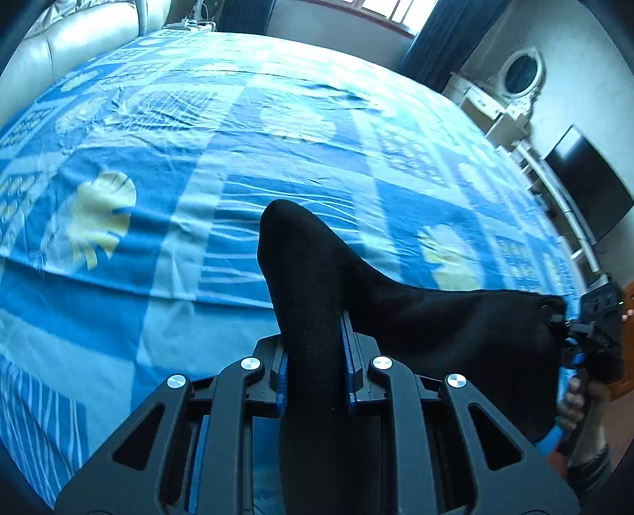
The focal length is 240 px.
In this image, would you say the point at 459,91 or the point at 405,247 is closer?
the point at 405,247

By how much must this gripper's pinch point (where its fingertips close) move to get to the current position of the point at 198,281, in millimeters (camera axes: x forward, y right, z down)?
(41, -90, -15)

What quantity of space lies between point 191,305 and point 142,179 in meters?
0.16

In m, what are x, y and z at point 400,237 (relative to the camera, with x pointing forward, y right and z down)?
(0.266, 0.094, -0.021)

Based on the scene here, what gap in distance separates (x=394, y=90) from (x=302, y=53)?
1.261 feet

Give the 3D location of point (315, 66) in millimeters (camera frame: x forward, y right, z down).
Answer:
(611, -5, -609)

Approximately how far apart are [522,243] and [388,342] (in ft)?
1.63

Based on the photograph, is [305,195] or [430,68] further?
[430,68]

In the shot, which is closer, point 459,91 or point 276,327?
point 276,327

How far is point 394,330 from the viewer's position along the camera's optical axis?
0.480ft

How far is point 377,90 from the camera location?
626 millimetres

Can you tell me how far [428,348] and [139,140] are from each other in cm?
38.9

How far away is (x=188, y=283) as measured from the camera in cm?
16.8

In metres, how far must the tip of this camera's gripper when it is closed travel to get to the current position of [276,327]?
0.05

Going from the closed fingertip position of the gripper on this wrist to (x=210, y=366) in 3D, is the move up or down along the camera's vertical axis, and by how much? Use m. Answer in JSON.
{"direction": "down", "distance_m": 0.040}

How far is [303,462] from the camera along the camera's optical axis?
0.241 ft

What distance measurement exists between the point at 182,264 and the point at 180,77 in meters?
0.48

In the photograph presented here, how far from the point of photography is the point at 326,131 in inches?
13.95

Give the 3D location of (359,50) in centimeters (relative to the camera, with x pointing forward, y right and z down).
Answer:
(197.6, 47.9, -229.6)

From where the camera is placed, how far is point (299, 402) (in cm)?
8.6

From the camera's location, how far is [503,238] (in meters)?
0.38

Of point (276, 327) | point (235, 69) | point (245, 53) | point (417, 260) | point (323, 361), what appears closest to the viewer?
point (323, 361)

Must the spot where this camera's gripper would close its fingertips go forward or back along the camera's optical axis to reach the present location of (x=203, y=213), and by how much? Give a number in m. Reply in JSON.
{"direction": "forward", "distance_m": 0.075}

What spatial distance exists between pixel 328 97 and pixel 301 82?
0.306 feet

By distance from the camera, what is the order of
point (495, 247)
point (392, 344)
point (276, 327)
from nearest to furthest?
point (392, 344), point (276, 327), point (495, 247)

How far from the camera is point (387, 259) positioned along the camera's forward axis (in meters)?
0.24

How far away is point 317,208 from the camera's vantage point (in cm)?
25.0
